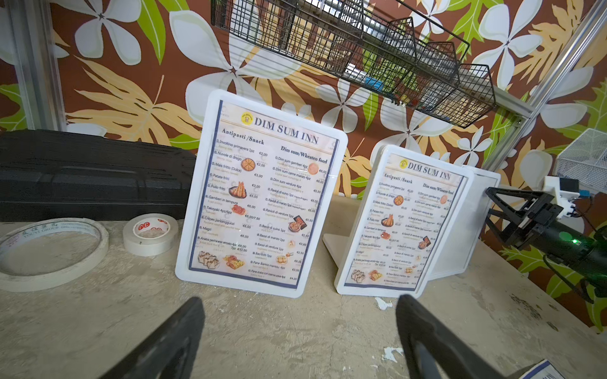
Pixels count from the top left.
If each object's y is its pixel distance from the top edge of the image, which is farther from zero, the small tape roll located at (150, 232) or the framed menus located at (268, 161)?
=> the small tape roll
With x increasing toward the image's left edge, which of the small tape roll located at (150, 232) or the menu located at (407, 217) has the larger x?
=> the small tape roll
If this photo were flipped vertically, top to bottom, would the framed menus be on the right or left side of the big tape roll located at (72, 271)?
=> right
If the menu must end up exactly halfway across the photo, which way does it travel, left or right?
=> left
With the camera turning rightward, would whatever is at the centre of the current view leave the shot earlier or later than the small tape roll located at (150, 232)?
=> later
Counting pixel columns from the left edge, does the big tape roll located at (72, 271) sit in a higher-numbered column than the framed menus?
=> no
